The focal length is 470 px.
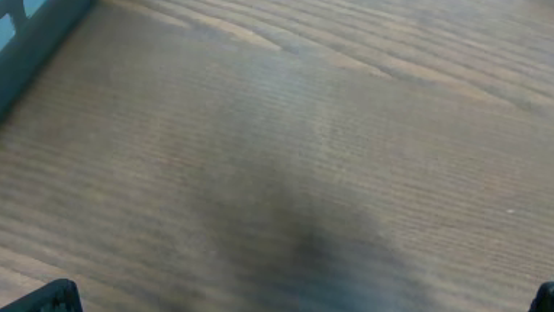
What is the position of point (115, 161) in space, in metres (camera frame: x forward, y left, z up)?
(0.237, 0.079, -0.003)

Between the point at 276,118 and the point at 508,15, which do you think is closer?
the point at 276,118

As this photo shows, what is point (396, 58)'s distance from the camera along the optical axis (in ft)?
1.014

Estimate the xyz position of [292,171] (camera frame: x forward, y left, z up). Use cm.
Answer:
(24.7, -0.8, -0.8)

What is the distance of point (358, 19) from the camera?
0.328m

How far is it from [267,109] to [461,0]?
0.199m

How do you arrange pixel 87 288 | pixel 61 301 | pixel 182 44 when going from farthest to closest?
pixel 182 44
pixel 87 288
pixel 61 301

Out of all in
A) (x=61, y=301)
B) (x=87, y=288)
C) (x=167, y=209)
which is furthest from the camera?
(x=167, y=209)

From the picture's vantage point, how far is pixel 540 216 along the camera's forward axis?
0.818 ft

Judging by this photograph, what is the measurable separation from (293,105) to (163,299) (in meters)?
0.128

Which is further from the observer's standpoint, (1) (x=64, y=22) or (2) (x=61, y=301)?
(1) (x=64, y=22)

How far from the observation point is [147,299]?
0.201 metres

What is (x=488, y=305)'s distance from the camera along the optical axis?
217mm

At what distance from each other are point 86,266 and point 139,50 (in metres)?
0.135

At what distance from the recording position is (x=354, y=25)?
32.3 cm

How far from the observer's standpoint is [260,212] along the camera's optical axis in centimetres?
23.1

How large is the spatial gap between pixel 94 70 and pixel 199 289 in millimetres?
142

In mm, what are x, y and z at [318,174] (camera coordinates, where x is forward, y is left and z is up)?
(248, -22, -10)

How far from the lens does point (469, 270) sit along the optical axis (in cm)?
22.6

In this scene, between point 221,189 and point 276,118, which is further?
point 276,118

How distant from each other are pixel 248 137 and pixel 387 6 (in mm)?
164

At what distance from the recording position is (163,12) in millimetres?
305
